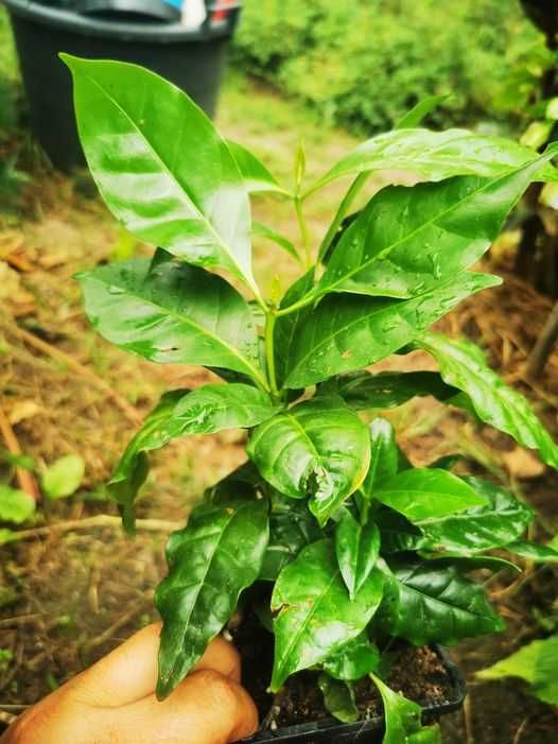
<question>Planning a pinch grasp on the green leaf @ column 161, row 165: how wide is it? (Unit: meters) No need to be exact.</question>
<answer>Close to 0.05 m.</answer>
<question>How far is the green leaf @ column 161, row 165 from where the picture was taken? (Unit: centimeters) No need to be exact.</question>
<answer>The camera is 43 cm from the green leaf @ column 161, row 165.</answer>
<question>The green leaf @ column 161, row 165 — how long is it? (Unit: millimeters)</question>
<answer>I make the green leaf @ column 161, row 165 about 120 mm.</answer>
